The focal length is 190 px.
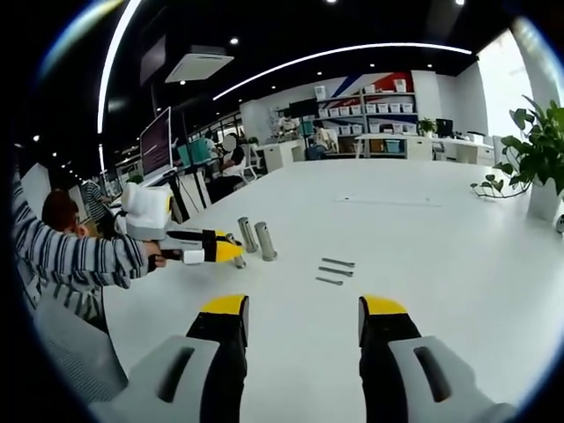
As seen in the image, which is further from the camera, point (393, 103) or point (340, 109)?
point (340, 109)

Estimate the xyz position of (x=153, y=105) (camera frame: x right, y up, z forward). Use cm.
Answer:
(-58.1, 45.9, 50.8)

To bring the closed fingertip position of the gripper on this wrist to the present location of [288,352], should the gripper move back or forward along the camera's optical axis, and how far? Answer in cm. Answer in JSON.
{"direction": "forward", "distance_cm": 2.7}

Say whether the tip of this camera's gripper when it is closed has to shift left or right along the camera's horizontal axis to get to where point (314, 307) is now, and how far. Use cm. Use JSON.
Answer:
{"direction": "right", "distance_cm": 2.1}

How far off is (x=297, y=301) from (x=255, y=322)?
0.191 ft

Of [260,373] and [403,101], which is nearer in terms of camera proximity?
[260,373]

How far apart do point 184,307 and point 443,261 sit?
393 mm

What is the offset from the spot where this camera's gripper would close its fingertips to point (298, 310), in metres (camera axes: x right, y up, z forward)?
(0.002, -0.052, 0.077)

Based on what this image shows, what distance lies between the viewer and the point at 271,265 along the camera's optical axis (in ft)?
0.945

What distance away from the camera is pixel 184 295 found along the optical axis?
243 millimetres

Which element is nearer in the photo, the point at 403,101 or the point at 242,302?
the point at 242,302

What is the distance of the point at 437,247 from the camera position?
237mm

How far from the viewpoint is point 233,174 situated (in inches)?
92.92

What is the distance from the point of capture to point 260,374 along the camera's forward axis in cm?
13.0

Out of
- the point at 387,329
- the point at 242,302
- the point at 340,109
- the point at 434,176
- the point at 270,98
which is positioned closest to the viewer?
the point at 387,329

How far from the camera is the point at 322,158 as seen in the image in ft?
12.941

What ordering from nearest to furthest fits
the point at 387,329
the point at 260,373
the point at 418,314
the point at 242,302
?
the point at 387,329 → the point at 242,302 → the point at 260,373 → the point at 418,314

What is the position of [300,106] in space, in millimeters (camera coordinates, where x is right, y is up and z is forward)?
(142, 2302, 3458)

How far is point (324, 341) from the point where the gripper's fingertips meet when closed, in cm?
7.9

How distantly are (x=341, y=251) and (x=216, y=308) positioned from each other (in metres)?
0.237

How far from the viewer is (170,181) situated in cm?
69.0

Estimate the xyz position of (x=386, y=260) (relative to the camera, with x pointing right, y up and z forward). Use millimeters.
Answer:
(137, -67, 246)

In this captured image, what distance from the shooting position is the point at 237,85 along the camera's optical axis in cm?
369.1

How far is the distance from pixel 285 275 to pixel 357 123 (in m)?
5.132

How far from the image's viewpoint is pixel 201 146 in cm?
154.4

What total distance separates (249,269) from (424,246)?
290 millimetres

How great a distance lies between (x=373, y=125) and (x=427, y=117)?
157.7 cm
